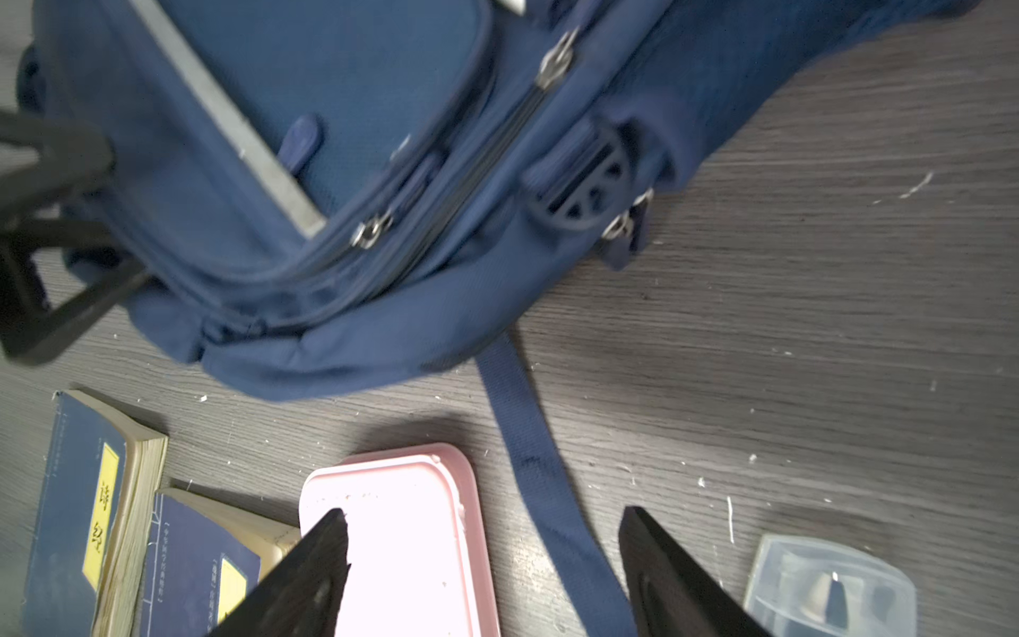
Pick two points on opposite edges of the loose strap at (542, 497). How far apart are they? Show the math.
Actual span: about 2.5 cm
Opposite edges: (525, 505), (573, 484)
Apparent span = sqrt((573 - 525)^2 + (505 - 484)^2) = 52 px
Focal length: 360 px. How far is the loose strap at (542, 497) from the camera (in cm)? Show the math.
Depth = focal length * actual span / apparent span = 360 * 2.5 / 52 = 17.3 cm
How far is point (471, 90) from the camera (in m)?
0.112
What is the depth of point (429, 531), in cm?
15.4
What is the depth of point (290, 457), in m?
0.221
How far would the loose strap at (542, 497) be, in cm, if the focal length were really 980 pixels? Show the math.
Depth = focal length * actual span / apparent span = 980 * 2.5 / 52 = 47.1 cm
